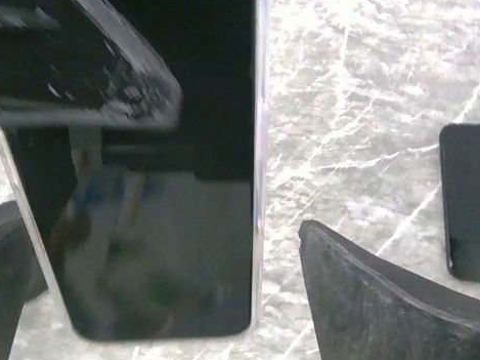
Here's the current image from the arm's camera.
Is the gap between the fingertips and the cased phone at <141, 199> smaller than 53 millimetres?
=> Yes
